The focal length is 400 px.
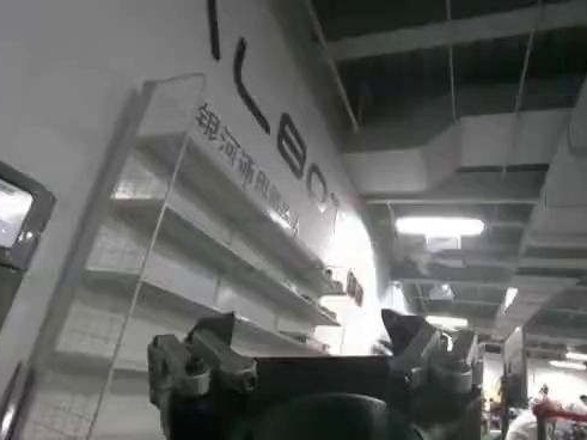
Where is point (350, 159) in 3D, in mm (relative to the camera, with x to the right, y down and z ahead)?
(809, -847, 5607)

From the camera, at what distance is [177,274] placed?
2.444 m

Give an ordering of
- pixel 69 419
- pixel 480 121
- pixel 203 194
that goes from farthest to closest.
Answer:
pixel 480 121, pixel 203 194, pixel 69 419

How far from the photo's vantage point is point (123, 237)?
186.5cm

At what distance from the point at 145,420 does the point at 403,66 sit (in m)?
4.791

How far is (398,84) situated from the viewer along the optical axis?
5.392 metres

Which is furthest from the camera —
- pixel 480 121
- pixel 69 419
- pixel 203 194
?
pixel 480 121

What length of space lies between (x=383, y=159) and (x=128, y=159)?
4.082 meters

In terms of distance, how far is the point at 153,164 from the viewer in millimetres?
2072

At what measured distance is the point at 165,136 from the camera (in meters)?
1.918

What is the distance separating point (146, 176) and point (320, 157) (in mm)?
3078

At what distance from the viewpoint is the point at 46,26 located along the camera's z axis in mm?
1657

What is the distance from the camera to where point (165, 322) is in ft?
7.301

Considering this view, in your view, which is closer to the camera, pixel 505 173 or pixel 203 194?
pixel 203 194

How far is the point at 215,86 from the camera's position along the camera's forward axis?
281.3 cm

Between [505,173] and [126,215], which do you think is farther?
[505,173]

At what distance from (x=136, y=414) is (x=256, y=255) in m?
1.523

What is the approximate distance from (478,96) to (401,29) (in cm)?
161.4

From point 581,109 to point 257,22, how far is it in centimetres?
336.2

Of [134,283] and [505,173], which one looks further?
[505,173]

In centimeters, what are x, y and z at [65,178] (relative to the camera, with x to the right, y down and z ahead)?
(-99.7, -17.9, 172.3)

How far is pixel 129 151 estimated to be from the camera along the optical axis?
1.942 m

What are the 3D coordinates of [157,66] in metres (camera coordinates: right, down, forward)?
(-0.779, -0.876, 2.270)
